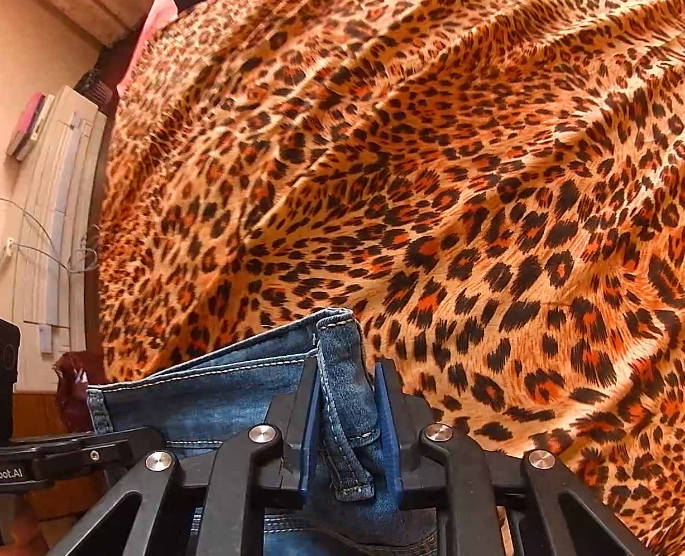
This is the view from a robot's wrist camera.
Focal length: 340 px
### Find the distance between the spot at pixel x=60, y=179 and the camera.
116.3 centimetres.

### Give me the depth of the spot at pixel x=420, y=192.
18.6 centimetres.

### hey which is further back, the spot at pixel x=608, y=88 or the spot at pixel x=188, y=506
The spot at pixel x=608, y=88.

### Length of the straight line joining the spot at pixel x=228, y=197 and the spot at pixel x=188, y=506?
19.1 centimetres.

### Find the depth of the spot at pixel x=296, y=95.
21.7 centimetres.

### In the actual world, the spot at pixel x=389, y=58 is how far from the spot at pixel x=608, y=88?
15.3 centimetres.

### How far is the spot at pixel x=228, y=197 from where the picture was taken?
21.7 centimetres.

